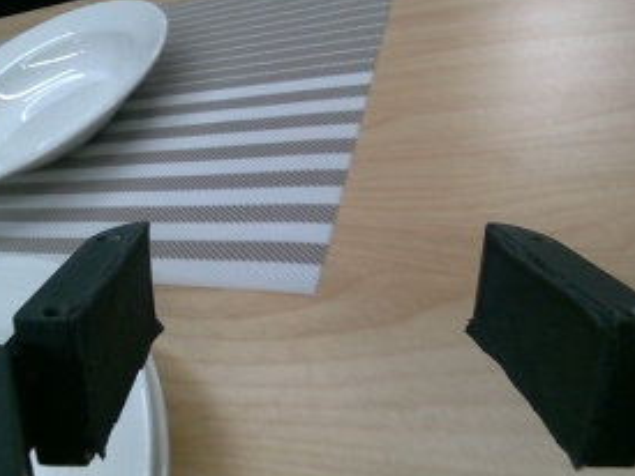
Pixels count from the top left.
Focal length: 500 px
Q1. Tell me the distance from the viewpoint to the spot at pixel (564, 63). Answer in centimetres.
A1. 25.3 cm.

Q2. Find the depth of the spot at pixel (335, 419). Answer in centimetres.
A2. 17.6 cm.

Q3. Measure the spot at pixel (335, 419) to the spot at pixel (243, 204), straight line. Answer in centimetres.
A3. 11.8 cm.

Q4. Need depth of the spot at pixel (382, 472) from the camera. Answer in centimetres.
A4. 16.2 cm.

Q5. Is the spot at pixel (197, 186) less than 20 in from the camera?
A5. Yes.

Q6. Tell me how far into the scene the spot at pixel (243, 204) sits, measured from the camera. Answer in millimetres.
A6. 252 mm.

